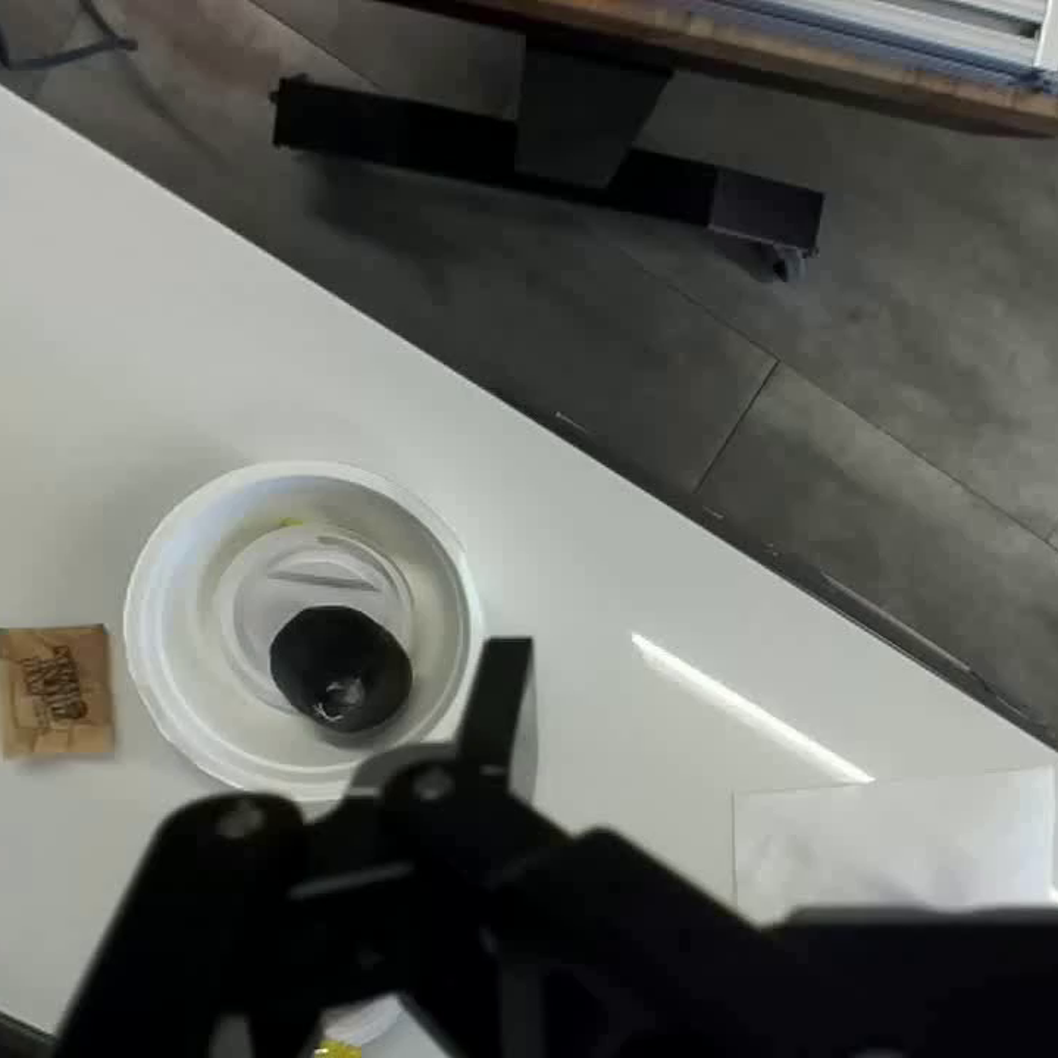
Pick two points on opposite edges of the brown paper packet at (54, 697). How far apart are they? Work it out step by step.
True span ≈ 6.0 cm
Endpoints: (51, 628), (57, 754)
Span in pixels = √((57 − 51)² + (754 − 628)²) = 126 px
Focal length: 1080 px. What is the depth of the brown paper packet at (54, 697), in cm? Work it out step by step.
Depth = focal length × true span ÷ span in pixels = 1080 × 6.0 ÷ 126 = 51.4 cm
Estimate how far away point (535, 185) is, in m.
1.248
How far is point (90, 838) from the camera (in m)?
0.530
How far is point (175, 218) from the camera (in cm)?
49.5
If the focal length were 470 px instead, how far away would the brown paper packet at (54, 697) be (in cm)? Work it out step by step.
Depth = focal length × true span ÷ span in pixels = 470 × 6.0 ÷ 126 = 22.4 cm
